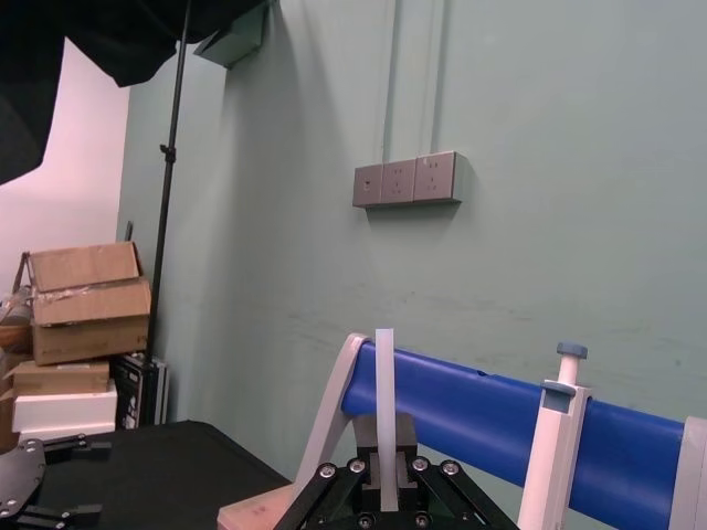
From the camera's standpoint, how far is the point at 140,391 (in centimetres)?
131.8

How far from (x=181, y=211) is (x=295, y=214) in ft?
2.67

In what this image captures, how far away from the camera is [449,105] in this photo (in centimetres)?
83.8

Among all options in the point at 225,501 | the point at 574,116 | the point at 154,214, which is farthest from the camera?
the point at 154,214

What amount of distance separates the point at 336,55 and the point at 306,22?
0.20 meters

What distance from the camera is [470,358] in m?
0.78

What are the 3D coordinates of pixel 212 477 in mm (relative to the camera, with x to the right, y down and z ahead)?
(-222, 315, 662)

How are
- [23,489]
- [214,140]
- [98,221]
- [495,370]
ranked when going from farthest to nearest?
[98,221] → [214,140] → [495,370] → [23,489]

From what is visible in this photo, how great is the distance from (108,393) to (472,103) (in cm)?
159.9

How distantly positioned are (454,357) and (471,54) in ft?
1.85

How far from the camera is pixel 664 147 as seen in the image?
1.897 ft

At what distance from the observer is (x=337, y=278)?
104.7 cm

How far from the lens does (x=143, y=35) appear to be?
1171 millimetres

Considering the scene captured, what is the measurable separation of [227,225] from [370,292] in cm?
72.5

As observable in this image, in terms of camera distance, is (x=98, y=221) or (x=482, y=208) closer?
(x=482, y=208)

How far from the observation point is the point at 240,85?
1470mm

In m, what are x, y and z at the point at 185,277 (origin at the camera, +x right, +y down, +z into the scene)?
(-0.683, 0.022, 1.715)

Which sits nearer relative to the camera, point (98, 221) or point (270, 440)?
point (270, 440)

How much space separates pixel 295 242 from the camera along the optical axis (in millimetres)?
1184

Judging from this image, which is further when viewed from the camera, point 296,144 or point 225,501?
point 296,144

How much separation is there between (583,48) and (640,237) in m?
0.31

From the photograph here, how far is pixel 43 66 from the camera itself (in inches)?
44.48

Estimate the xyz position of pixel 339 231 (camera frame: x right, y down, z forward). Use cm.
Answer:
(-4.4, -9.8, 105.4)
